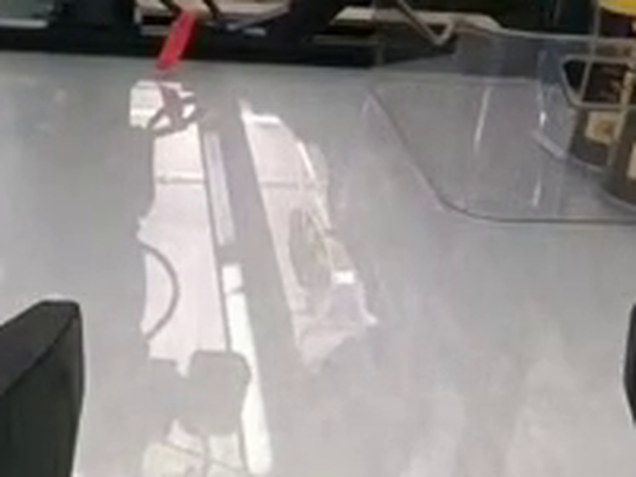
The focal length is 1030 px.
1. Depth estimate for the point at (300, 154), please. Measure in inches.
24.1
2. Let me know the depth of the point at (303, 141). Measure in inches.
24.7
3. Camera distance of the point at (166, 179)? Measure in inches.
22.0
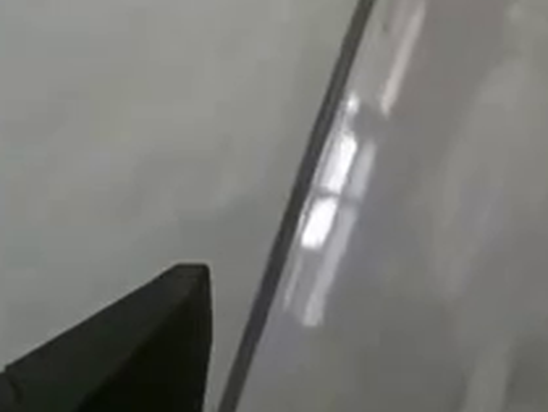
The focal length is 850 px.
4. Depth estimate for the point at (475, 6), please. Measure in inches.
8.4
5. Let me know the depth of the point at (418, 337). Measure in inches.
8.2
6. Camera distance of the point at (520, 122)? Measure in inches.
8.4
